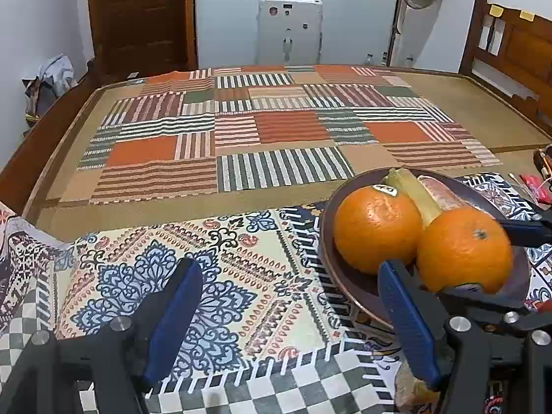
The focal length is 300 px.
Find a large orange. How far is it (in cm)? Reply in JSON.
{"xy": [377, 225], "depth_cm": 19.4}
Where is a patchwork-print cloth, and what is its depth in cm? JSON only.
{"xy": [237, 128], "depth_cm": 77.9}
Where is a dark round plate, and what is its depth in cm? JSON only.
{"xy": [358, 285], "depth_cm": 20.0}
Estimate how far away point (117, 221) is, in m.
0.499
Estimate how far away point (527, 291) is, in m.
0.178
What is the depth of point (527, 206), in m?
0.301
